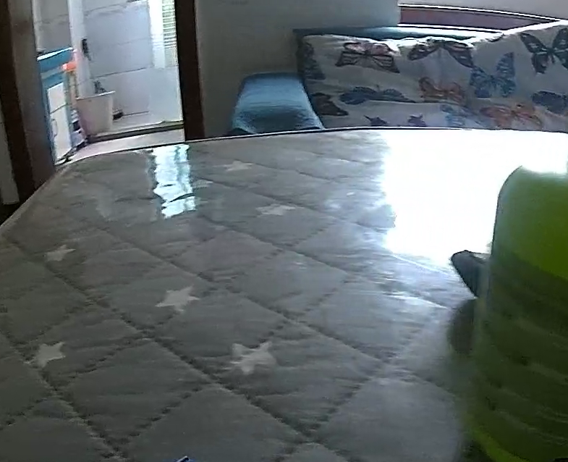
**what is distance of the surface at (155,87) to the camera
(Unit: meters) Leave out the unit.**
3.94

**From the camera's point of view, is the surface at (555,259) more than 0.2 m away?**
No.

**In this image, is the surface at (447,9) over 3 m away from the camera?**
No.

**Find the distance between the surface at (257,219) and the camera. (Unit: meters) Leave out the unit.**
0.39

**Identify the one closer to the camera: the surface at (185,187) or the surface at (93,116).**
surface at (185,187)

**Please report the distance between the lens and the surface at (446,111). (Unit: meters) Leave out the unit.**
1.85

